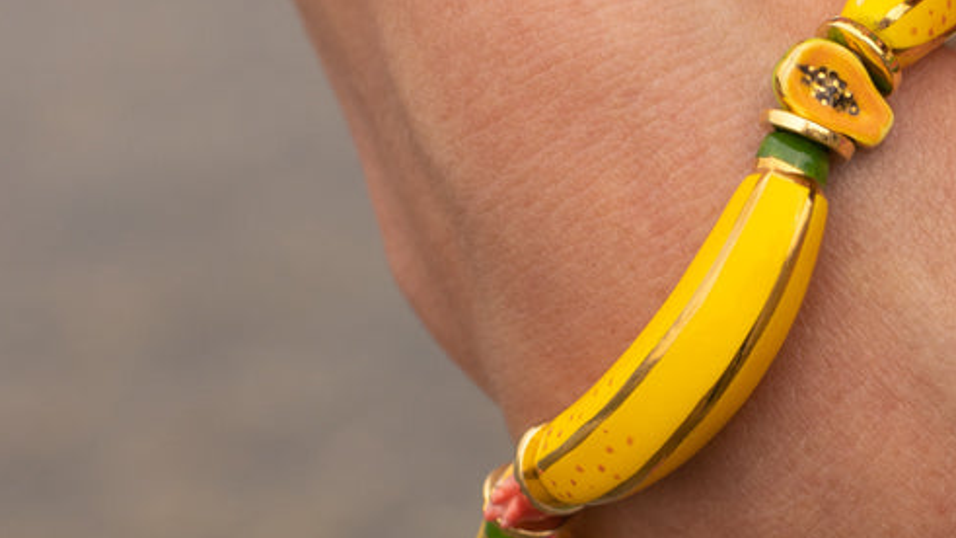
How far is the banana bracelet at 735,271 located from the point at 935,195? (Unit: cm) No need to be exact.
2 centimeters
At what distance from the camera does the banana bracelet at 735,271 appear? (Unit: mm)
362 millimeters
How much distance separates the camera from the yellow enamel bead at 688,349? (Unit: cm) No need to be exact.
36 centimeters
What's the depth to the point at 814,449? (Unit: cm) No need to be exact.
37 centimeters
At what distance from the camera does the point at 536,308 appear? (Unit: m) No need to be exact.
0.38 meters
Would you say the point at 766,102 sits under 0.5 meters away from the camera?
yes
